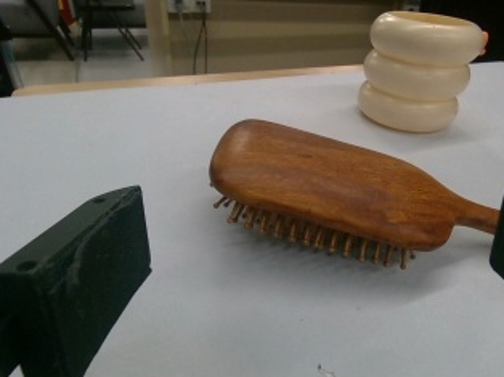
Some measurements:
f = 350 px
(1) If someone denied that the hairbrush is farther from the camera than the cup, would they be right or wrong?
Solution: right
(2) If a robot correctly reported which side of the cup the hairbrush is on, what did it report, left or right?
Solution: left
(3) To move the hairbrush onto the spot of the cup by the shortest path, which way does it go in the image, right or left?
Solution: right
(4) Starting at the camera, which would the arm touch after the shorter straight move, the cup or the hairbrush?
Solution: the hairbrush
